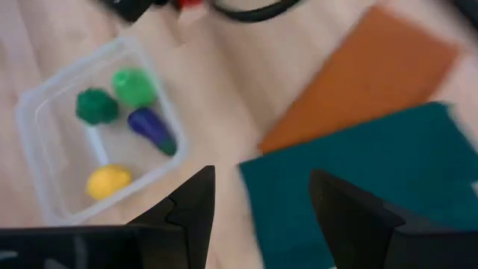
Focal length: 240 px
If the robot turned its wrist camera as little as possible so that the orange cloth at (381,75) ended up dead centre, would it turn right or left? right
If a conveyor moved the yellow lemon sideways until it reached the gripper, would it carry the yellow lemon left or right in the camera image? right
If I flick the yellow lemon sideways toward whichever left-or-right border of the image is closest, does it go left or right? left
